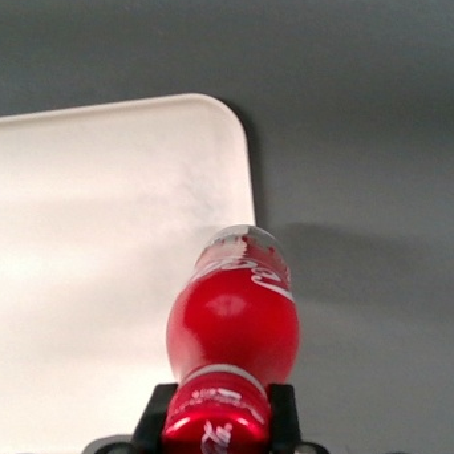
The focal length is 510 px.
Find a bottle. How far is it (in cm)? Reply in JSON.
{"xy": [232, 327], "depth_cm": 15.9}
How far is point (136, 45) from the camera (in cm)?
33.1
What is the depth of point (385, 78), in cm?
31.9
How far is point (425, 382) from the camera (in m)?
0.357
